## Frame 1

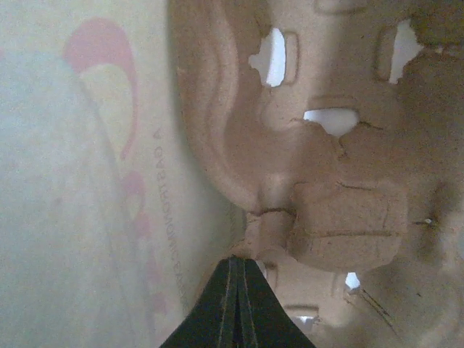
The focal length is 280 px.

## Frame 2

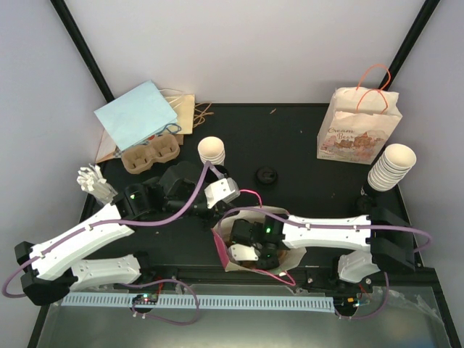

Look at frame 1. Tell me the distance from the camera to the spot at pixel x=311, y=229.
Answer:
92 mm.
